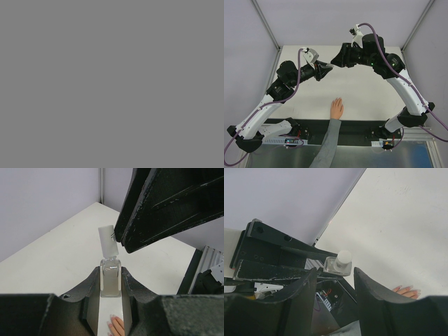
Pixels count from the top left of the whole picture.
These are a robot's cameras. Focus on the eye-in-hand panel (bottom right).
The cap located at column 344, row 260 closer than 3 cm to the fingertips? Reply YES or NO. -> YES.
